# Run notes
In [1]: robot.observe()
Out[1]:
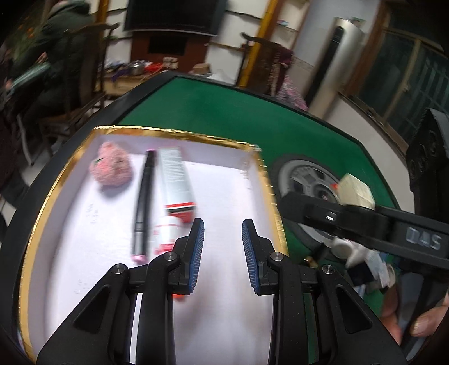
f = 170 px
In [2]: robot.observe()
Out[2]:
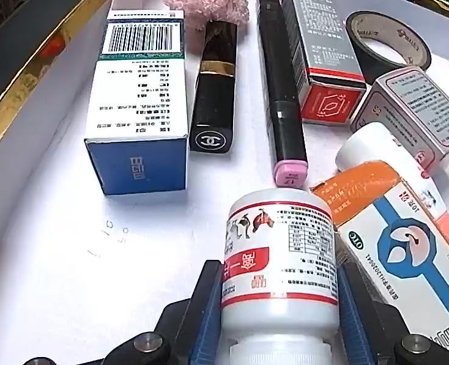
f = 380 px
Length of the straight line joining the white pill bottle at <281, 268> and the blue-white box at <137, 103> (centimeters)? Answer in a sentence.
The white pill bottle at <281, 268> and the blue-white box at <137, 103> are 6.9 cm apart.

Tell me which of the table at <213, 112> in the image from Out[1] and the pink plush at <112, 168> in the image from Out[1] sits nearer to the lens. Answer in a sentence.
Of the table at <213, 112> in the image from Out[1] and the pink plush at <112, 168> in the image from Out[1], the lower depth value goes to the pink plush.

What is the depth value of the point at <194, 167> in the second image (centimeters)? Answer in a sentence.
Along the camera's viewing axis, the point at <194, 167> in the second image is 14.9 cm out.

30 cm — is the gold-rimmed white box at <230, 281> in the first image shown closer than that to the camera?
yes

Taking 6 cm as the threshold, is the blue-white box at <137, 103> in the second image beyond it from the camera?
yes

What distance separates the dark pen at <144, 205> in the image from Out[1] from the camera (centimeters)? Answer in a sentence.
The dark pen at <144, 205> in the image from Out[1] lies at roughly 15.8 cm from the camera.

